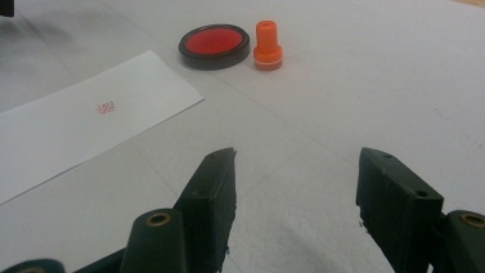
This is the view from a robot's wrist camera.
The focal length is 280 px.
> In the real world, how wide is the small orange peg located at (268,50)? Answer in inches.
0.8
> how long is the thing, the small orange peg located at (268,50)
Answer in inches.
1.6
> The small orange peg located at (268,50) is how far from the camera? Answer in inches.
9.6
